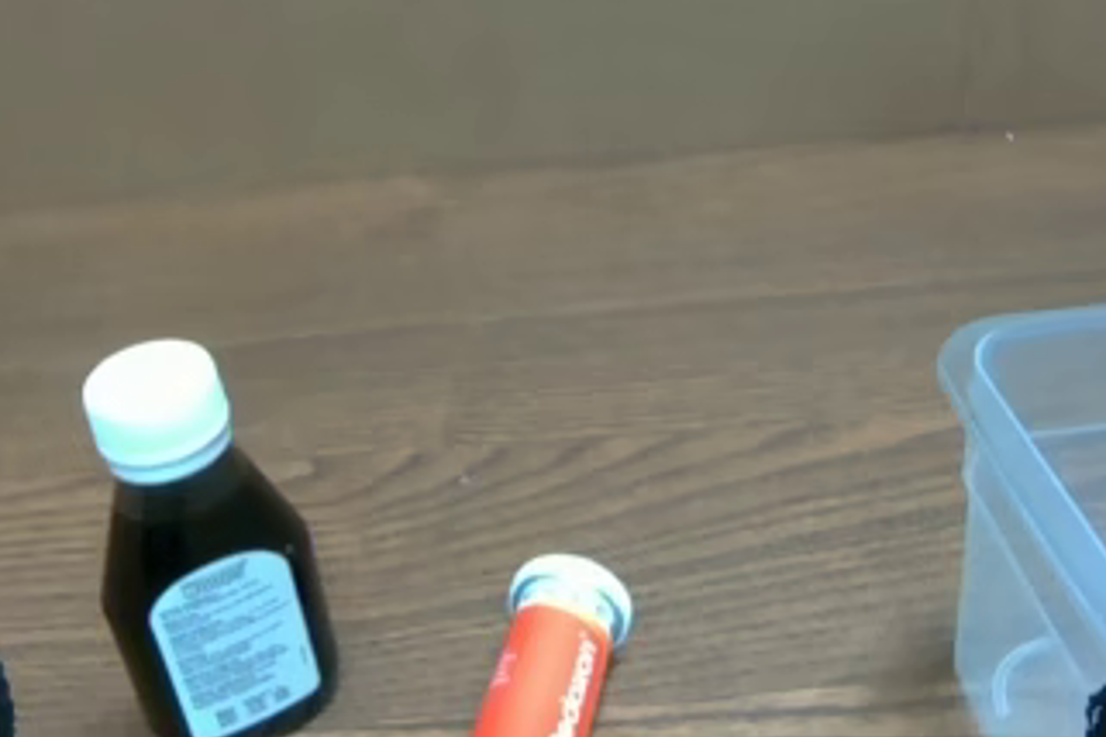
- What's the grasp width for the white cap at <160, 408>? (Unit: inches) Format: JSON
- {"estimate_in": 1.1}
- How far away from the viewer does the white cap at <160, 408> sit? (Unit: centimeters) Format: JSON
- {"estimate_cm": 25.2}
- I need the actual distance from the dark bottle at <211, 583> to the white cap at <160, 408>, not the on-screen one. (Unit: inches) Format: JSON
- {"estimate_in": 1.8}
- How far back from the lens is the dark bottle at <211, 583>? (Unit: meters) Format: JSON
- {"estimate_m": 0.267}
